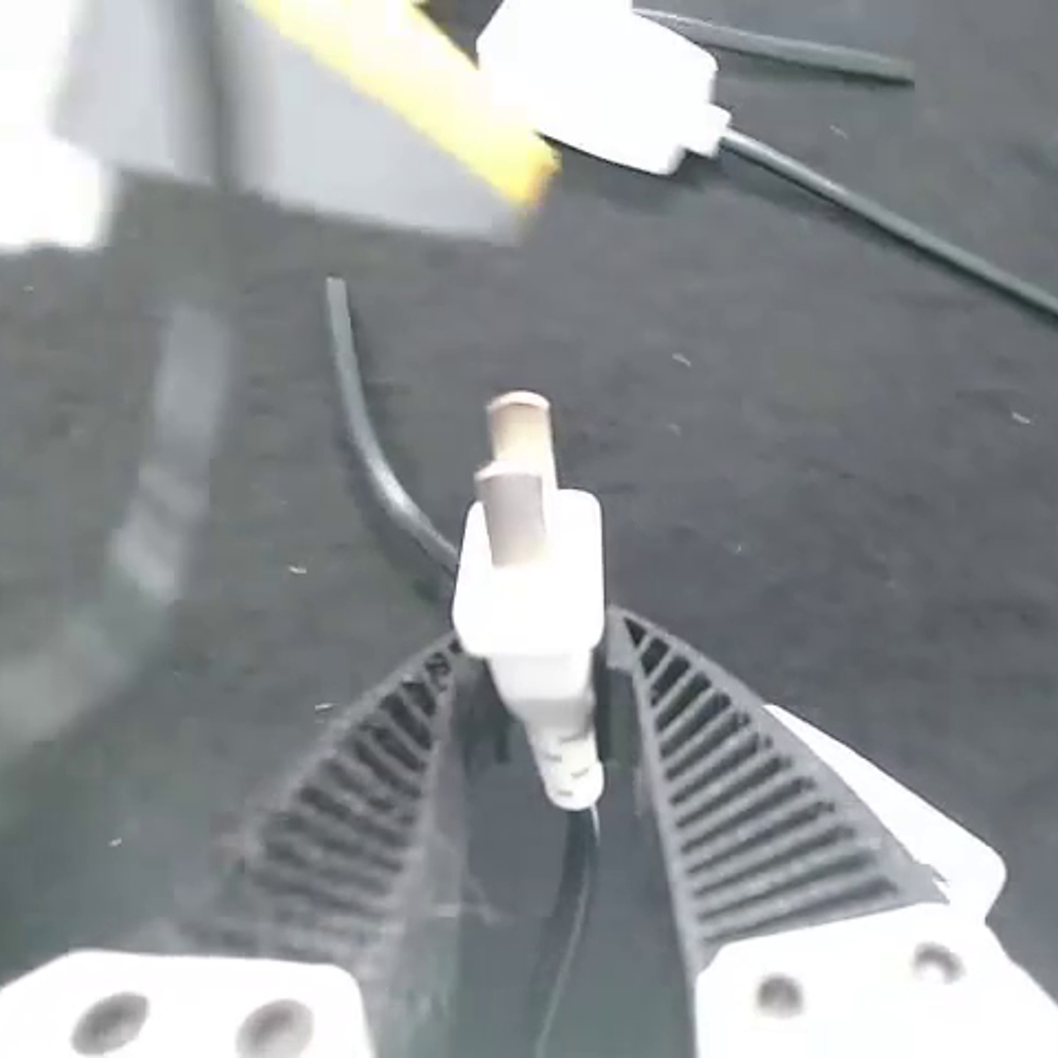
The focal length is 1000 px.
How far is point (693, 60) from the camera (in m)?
0.241
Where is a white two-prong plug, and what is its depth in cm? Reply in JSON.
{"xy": [527, 578], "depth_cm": 11.2}
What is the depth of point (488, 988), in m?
0.168
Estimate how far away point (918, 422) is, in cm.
22.3
